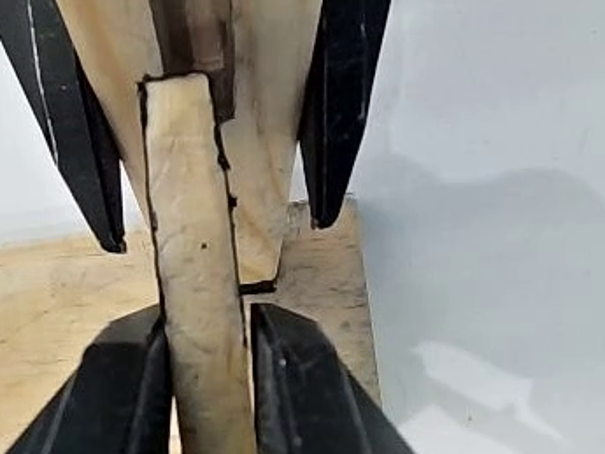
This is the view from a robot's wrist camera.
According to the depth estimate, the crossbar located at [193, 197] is eight centimetres from the camera.
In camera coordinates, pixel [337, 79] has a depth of ten centimetres.
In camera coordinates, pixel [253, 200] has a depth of twelve centimetres.
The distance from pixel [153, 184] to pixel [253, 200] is four centimetres.
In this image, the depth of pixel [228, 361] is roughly eight centimetres.
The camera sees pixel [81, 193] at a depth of ten centimetres.
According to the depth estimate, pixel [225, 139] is ten centimetres from the camera.
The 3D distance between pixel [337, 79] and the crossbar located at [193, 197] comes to four centimetres.
